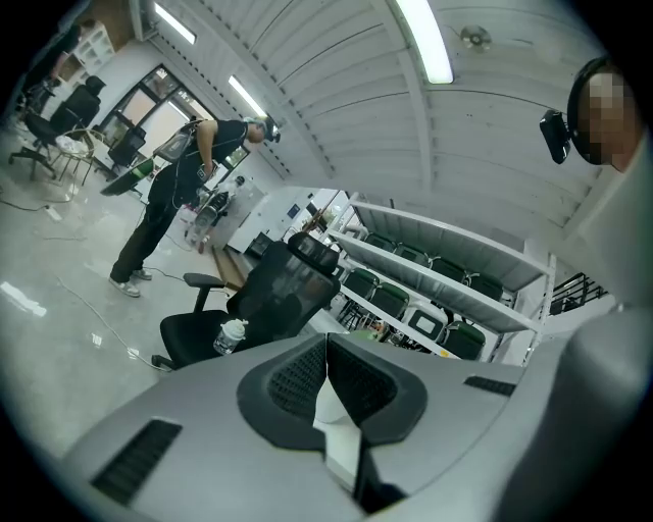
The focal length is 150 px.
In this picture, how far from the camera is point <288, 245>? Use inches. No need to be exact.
Around 39in.
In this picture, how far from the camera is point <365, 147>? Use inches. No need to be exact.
Around 82in.
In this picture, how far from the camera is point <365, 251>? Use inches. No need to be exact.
Around 57in.
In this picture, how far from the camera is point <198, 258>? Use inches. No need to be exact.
Around 91in.
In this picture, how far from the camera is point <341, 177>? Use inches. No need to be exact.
Around 121in.
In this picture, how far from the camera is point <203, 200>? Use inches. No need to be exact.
Around 124in.
